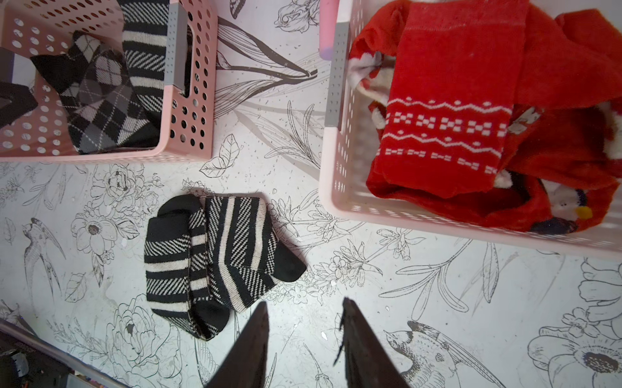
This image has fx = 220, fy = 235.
For someone standing in front of the camera and facing it, is the red socks @ [454, 100] to their right or left?
Left.
If I draw an arrow from the red socks @ [454, 100] to the gripper, does it point right or left?
Left.
